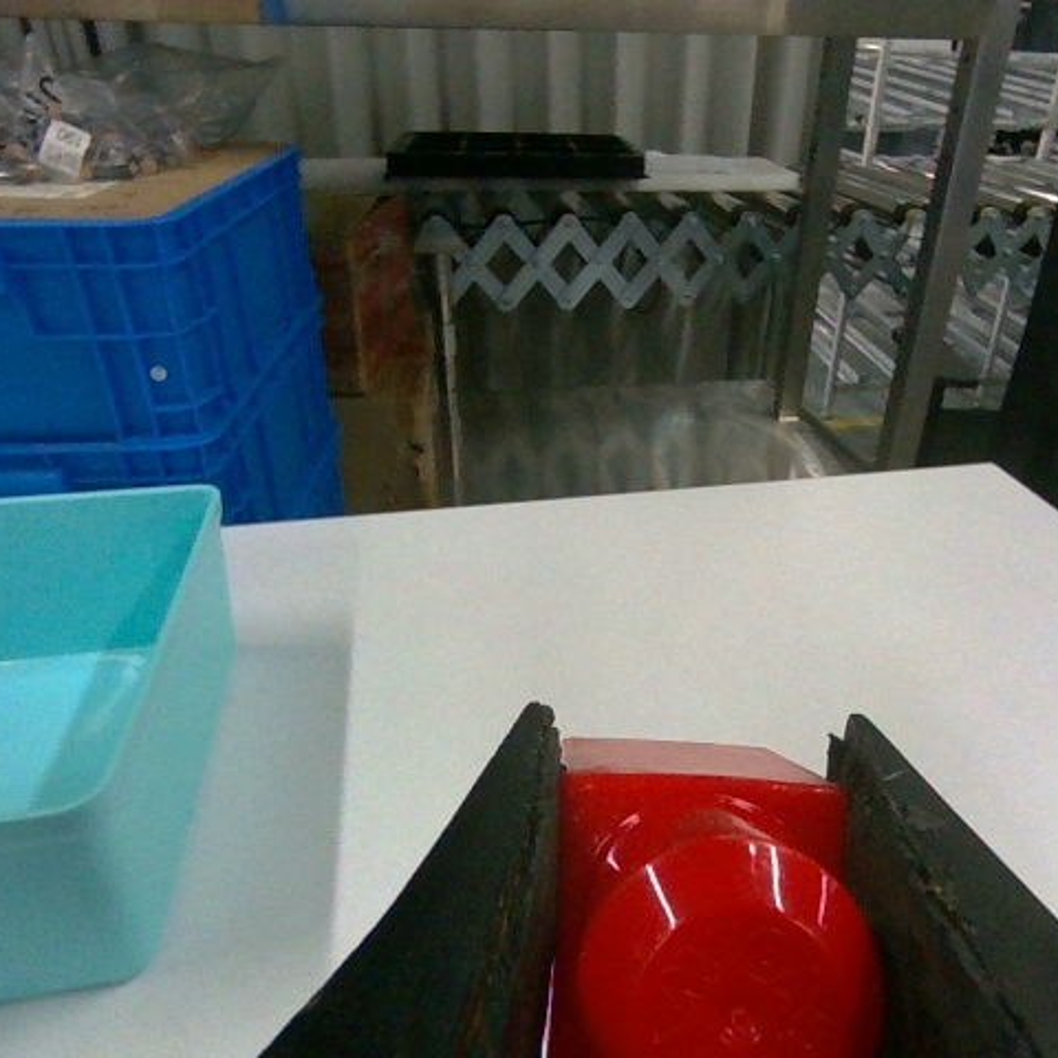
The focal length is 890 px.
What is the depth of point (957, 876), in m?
0.073
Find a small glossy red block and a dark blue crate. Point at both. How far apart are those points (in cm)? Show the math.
Small glossy red block: pixel (715, 937), depth ≈ 7.1 cm
Dark blue crate: pixel (45, 331), depth ≈ 61.4 cm
Offset in the image plane ≈ 43.7 cm
Depth offset = 61.4 − 7.1 = 54.3 cm
Straight-line distance = √(offset in the image plane² + depth offset²) = √(43.7² + 54.3²) = 69.7 cm
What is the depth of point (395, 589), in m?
0.588
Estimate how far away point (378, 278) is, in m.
1.144
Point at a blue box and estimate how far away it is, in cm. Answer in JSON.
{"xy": [25, 717], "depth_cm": 47.1}
